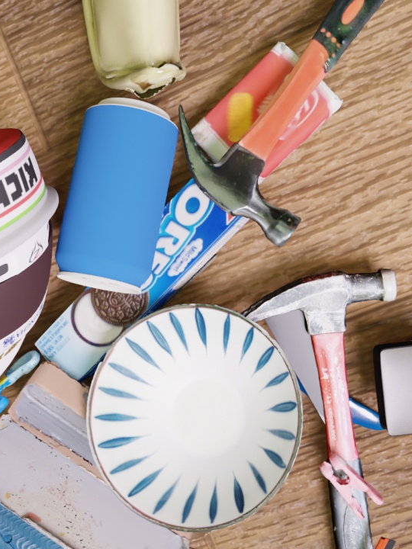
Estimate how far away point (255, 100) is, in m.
0.591
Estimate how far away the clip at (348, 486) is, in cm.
58.9
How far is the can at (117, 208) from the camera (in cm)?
57.0
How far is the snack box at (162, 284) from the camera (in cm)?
63.3
